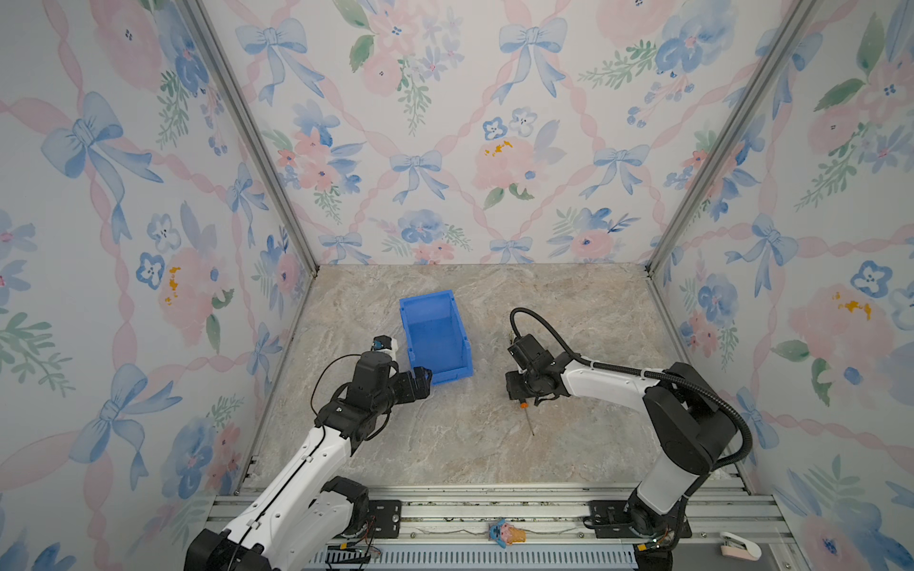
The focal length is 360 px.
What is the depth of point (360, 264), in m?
1.24
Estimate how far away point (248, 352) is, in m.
0.91
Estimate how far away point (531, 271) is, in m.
1.22
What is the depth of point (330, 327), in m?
1.07
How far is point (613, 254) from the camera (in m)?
1.22
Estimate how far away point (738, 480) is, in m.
0.83
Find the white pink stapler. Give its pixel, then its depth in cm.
(732, 545), 70.9 cm
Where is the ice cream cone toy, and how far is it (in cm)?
(505, 534), 71.1 cm
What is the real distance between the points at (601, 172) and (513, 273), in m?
0.41
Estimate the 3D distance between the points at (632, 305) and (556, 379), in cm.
59.4
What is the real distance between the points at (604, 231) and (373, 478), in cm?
98.1
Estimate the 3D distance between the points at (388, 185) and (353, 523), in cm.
83.4
